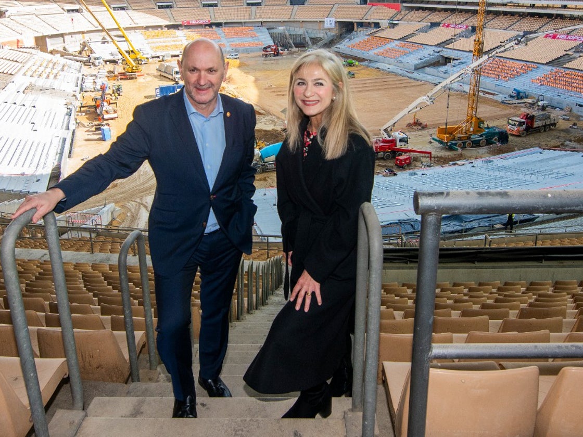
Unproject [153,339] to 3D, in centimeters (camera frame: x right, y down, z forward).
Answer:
(-82, 72, 326)

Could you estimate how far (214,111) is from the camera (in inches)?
110

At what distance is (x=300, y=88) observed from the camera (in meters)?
2.61

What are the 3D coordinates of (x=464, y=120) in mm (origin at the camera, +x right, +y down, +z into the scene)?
(9773, -5556, 30911)

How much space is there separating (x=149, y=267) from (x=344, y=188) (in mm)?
6942

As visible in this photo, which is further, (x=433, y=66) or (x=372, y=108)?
(x=433, y=66)

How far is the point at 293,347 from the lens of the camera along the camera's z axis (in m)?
2.46

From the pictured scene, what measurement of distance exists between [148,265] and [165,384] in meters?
6.36

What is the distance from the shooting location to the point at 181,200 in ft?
8.88

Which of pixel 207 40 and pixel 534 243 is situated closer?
pixel 207 40

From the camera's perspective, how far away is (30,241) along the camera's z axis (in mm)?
12397

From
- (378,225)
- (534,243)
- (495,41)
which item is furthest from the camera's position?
(495,41)

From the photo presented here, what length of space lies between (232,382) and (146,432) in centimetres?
131

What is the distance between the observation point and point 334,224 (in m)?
2.43

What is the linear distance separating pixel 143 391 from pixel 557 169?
70.9ft

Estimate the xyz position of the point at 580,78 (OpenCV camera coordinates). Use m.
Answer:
(18.91, -9.16, 35.70)

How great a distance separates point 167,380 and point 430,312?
233 cm

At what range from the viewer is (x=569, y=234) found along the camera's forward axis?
12.9 metres

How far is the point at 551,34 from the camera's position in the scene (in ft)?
146

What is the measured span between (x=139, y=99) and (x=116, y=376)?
3456cm

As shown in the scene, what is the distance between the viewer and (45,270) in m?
7.73

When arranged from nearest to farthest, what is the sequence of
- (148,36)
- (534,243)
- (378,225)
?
(378,225), (534,243), (148,36)

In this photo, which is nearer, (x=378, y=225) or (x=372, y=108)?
(x=378, y=225)
